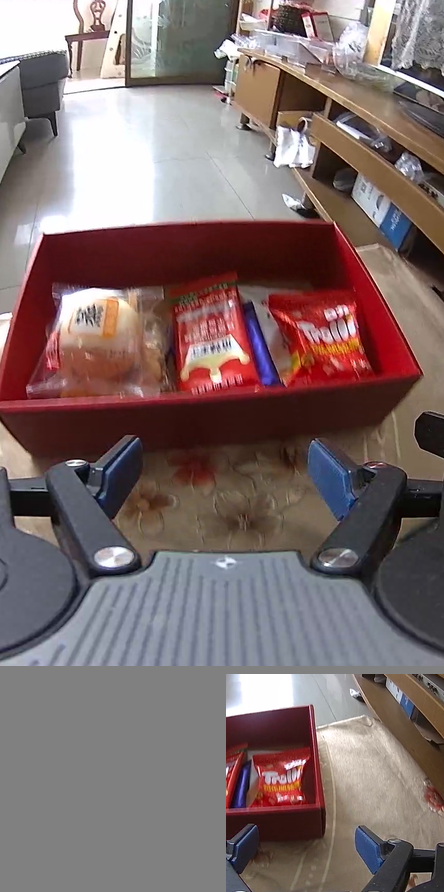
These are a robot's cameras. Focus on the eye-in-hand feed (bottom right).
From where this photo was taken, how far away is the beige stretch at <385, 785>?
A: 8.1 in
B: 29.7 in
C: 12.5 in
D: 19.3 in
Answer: C
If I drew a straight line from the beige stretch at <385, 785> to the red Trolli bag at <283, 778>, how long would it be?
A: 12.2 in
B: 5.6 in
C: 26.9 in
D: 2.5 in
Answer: B
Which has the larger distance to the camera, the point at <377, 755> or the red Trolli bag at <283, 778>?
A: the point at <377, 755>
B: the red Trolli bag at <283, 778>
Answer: A
